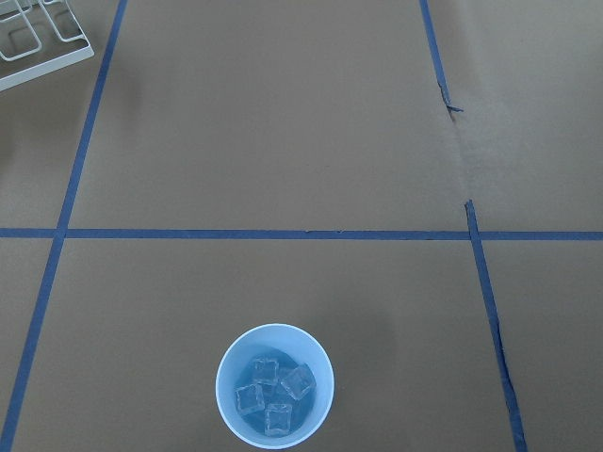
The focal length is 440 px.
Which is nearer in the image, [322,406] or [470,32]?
[322,406]

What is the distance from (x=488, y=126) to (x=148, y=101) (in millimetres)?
386

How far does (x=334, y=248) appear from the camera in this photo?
42.1 cm

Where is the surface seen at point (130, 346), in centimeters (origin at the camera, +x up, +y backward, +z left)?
(-10.0, -37.3, 14.6)

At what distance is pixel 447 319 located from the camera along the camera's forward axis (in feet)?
1.293

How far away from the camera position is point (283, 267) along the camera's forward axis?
410mm

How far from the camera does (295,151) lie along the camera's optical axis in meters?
0.471

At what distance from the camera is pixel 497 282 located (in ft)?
1.352

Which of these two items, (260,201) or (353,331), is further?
(260,201)

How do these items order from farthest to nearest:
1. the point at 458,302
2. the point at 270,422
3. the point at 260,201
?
the point at 260,201
the point at 458,302
the point at 270,422

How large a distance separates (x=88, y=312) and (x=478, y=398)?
1.122 ft

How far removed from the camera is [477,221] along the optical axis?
0.441m

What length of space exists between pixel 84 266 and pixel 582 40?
0.657 metres

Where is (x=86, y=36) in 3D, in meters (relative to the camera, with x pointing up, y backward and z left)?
(0.230, -0.521, 0.257)

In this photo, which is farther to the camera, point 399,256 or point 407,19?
point 407,19

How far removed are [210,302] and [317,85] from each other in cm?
28.4

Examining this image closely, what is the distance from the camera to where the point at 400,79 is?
1.724ft

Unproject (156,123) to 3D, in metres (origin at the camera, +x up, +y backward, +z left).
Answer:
(0.115, -0.480, 0.159)

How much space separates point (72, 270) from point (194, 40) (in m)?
0.316

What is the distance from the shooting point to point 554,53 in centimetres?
56.0

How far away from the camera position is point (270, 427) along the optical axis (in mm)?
323

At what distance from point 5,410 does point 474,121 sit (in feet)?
1.744

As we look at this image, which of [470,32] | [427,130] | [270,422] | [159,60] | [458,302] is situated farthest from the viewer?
[470,32]
